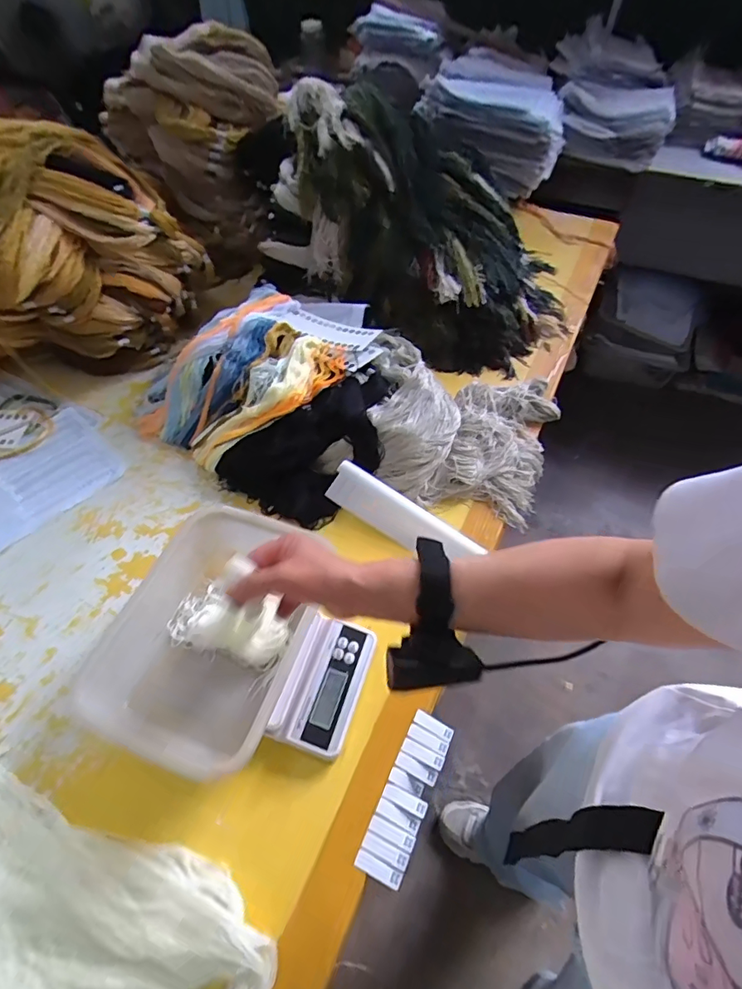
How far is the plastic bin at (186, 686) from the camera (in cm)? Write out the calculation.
Edges: (267, 517), (146, 760)
Actual size ≈ 31.2 cm
Size in pixels = √((267 − 146)² + (760 − 517)²) = 271 px
Focal length ≈ 500 px
Distance from the camera = focal length × actual size / size in pixels = 500 × 31.2 / 271 = 57.6 cm
